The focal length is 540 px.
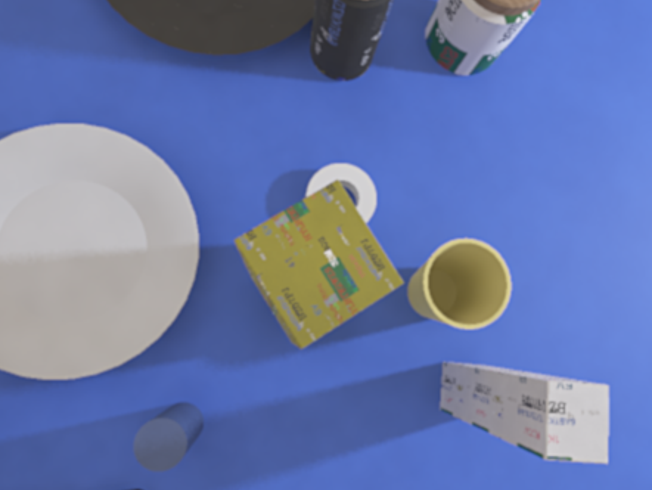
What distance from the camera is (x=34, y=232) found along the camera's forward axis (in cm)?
46.9

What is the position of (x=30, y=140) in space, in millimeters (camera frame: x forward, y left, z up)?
(468, 248, 87)

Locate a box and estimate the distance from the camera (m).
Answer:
(530,411), 0.310 m

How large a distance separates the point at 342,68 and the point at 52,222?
28.4cm

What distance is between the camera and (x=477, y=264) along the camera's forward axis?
440mm

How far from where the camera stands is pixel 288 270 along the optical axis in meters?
0.29

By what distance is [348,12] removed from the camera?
1.328 ft

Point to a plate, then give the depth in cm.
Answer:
[61,251], 46.8 cm

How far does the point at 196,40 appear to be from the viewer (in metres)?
0.49

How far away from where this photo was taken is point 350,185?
49.1cm

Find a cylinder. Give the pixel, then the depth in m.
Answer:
[168, 437], 0.373 m

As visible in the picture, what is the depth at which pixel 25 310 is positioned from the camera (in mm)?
458

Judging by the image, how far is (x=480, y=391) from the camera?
1.277 feet

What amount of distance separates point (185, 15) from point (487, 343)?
0.41m

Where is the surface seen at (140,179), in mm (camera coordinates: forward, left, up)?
(476, 159, 56)
